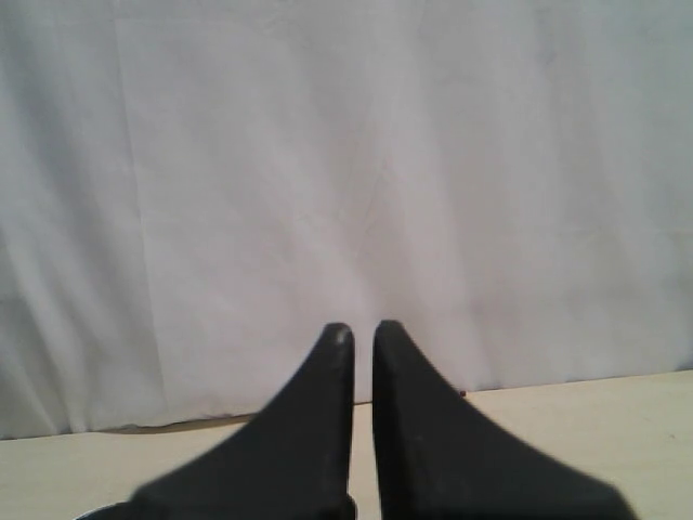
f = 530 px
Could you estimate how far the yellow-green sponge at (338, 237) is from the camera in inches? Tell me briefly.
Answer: I can't spot any yellow-green sponge.
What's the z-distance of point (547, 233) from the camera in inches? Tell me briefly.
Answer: The depth is 26.3 inches.
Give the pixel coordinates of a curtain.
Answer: (326, 163)
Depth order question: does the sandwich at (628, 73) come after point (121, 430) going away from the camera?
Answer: I can't find the sandwich in this picture.
